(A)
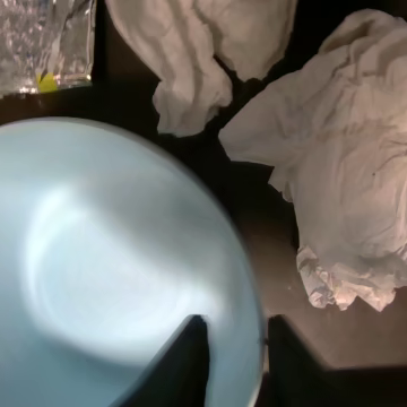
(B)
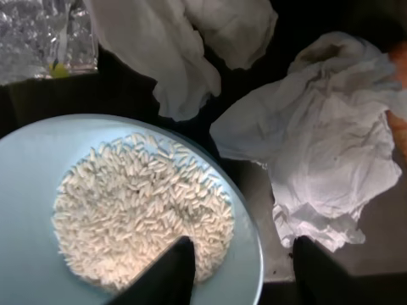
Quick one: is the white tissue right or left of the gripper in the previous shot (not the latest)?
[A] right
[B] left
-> [A] right
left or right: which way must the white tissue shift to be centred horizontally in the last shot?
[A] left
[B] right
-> [A] left
